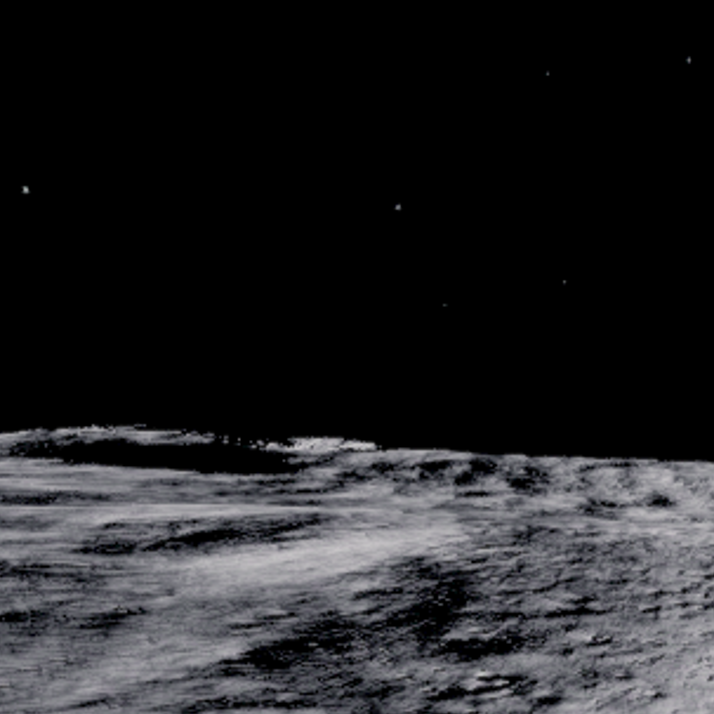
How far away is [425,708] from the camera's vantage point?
1666 centimetres

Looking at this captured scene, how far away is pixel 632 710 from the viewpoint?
1724 centimetres

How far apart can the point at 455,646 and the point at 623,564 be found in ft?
58.1

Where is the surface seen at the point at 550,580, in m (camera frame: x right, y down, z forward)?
(8.42, 10.07, 31.53)

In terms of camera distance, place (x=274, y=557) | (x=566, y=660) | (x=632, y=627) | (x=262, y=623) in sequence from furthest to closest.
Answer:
(x=274, y=557), (x=632, y=627), (x=262, y=623), (x=566, y=660)

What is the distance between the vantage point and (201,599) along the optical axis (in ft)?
84.6

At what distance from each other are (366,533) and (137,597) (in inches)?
856

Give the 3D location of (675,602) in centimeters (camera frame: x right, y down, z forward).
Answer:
(1274, 1010, 2878)

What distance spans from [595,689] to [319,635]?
8288mm

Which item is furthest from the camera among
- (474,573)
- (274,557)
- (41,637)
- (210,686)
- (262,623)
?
(274,557)

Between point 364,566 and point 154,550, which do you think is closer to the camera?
point 364,566

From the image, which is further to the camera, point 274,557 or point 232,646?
point 274,557

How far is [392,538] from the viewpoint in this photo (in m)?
43.4

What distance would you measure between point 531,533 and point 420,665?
94.5ft

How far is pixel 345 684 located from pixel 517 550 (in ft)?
76.3

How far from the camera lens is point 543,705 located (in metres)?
17.3

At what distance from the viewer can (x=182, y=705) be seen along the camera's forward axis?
1549 centimetres

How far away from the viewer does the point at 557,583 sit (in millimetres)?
31145

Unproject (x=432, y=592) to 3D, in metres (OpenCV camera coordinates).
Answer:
(2.99, 9.54, 28.52)

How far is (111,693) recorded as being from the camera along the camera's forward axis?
15.8 metres

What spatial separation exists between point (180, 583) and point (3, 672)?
12744mm

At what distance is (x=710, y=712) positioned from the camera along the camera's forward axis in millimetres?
17334

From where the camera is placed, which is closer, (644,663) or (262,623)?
(644,663)
